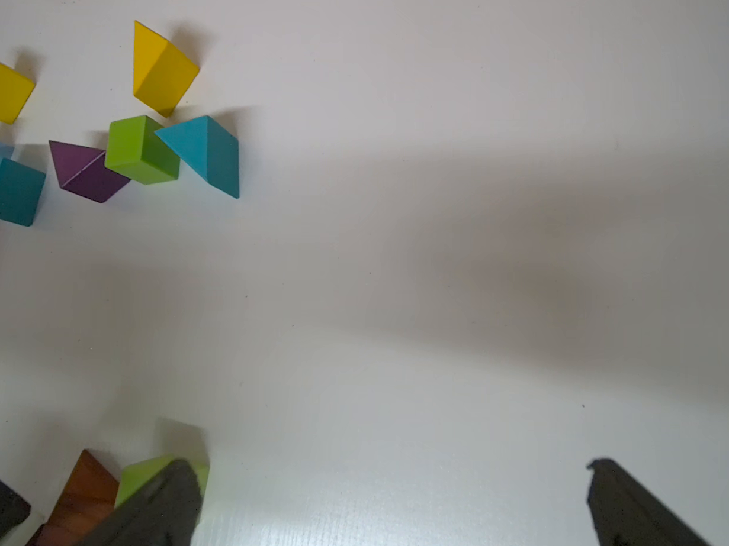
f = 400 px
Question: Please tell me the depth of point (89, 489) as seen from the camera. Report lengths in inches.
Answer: 9.2

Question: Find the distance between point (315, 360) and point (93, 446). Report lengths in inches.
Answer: 6.0

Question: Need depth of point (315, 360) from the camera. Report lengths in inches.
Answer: 8.8

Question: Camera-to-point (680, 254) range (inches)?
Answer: 7.0

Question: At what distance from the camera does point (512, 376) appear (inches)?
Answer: 7.5

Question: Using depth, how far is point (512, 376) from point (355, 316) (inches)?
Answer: 3.3

